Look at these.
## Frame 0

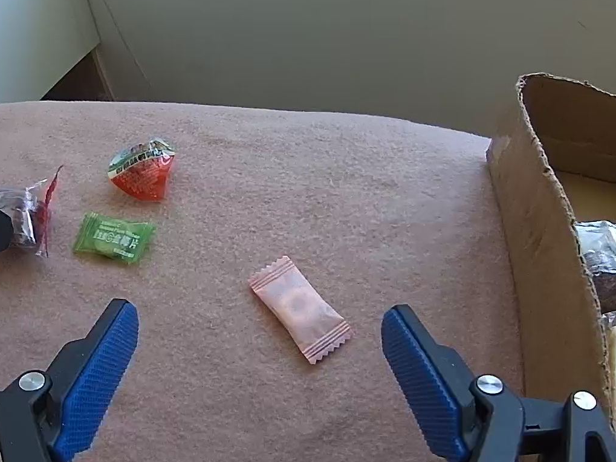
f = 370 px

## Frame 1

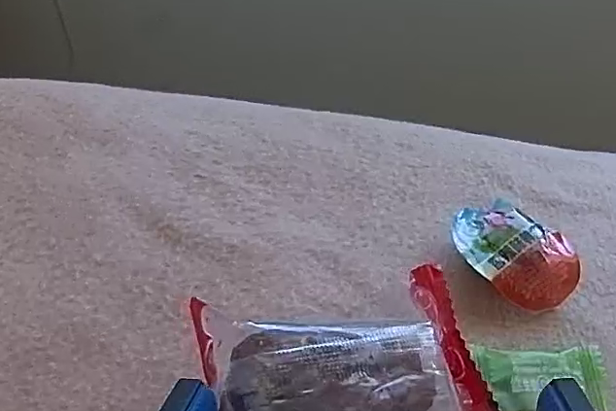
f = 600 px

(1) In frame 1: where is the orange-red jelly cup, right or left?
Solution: right
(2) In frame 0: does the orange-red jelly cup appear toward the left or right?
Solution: left
